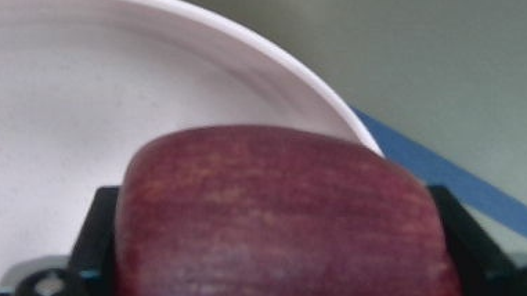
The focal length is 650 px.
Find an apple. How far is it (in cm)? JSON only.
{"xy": [287, 270], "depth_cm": 11.3}
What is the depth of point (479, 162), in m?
0.21
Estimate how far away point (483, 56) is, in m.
0.19
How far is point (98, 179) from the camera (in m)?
0.19
